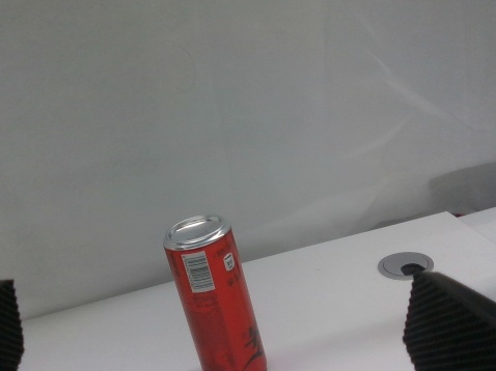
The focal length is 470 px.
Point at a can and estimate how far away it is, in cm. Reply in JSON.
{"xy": [215, 293], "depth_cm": 34.5}
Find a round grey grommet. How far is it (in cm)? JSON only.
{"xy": [407, 266], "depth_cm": 49.5}
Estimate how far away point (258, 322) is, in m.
0.468
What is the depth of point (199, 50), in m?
0.548
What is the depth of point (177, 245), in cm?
34.3
